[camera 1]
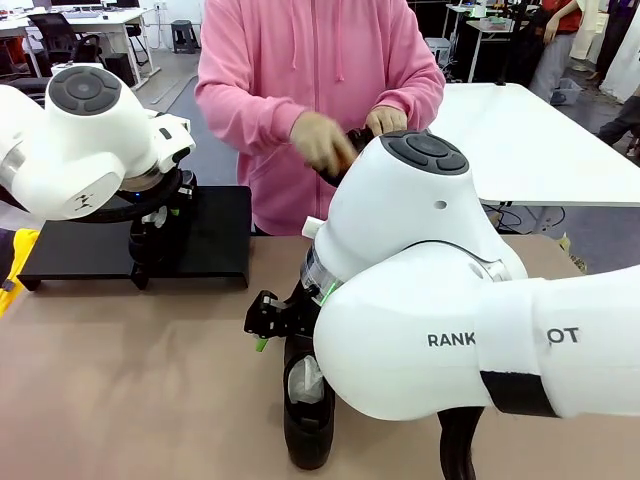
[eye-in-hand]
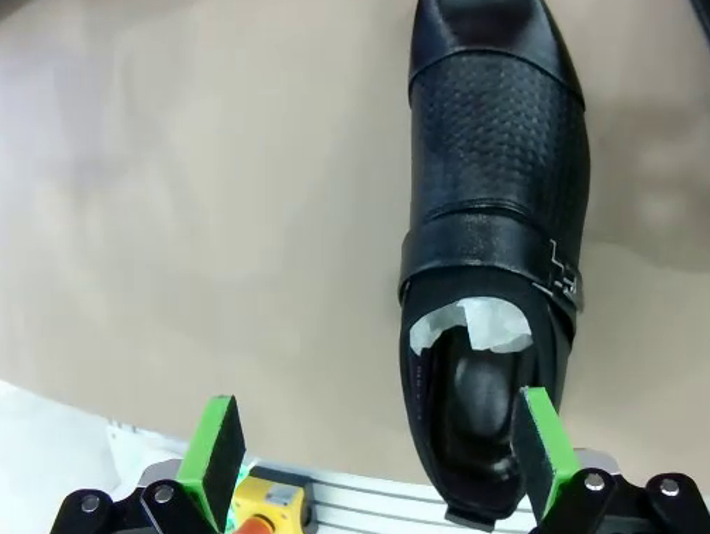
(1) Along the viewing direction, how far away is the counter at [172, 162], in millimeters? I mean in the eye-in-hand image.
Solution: 334 millimeters
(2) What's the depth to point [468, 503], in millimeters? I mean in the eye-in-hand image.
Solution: 205 millimeters
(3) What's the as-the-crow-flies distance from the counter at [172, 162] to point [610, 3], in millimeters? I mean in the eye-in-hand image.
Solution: 290 millimeters
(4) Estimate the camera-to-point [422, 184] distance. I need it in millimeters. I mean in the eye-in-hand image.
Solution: 214 millimeters
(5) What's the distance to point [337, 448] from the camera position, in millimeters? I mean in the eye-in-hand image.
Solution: 339 millimeters
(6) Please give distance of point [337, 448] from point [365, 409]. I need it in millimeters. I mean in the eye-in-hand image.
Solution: 41 millimeters
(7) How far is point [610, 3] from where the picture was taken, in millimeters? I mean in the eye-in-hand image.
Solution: 217 millimeters
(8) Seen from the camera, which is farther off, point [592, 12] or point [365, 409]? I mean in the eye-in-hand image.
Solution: point [365, 409]
